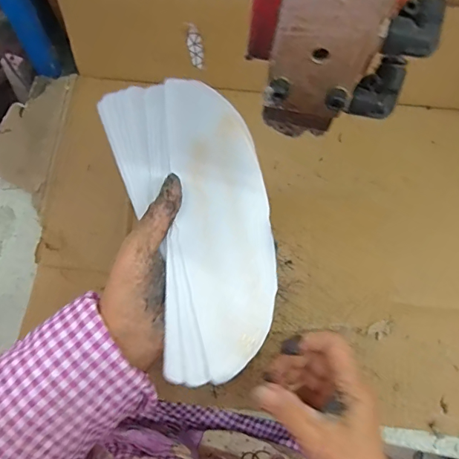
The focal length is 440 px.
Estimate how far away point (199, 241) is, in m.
0.318
